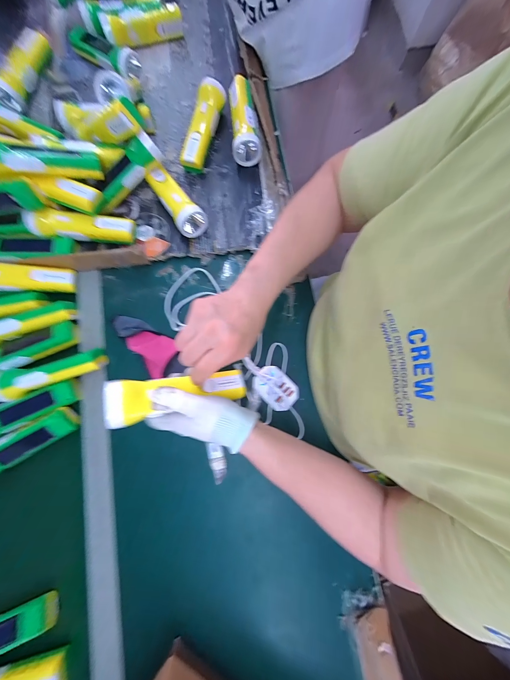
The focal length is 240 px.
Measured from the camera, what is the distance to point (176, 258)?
0.453 metres

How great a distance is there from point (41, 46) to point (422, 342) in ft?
2.969

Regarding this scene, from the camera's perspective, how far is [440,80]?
50.50 inches

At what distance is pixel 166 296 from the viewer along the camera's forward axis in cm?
44.2

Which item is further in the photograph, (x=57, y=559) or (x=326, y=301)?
(x=57, y=559)

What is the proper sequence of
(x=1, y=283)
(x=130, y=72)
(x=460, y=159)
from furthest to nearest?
(x=130, y=72)
(x=1, y=283)
(x=460, y=159)

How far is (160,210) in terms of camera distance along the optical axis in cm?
46.4

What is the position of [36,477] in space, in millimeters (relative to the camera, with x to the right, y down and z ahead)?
(-544, 341, 591)

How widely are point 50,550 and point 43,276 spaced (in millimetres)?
574

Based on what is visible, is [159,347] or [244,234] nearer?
[159,347]

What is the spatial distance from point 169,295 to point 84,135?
0.352 meters

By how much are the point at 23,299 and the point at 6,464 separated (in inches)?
10.81

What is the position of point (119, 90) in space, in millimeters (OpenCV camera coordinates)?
(-229, -421, 400)

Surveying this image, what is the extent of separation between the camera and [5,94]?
0.464 meters

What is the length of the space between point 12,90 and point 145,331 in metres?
0.558

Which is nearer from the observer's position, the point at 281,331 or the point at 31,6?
the point at 281,331

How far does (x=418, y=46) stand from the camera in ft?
4.516

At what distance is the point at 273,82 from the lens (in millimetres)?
546

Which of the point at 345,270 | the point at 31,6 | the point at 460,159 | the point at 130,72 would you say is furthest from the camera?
the point at 31,6

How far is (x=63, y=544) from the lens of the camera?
1.711ft

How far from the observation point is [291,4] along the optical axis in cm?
41.6

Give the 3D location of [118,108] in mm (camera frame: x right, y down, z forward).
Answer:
(-209, -352, 361)

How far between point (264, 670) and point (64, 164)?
845 mm
